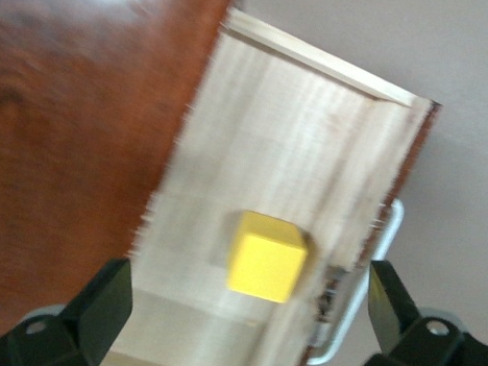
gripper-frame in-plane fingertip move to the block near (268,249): Right by 0.005 m, down by 0.042 m
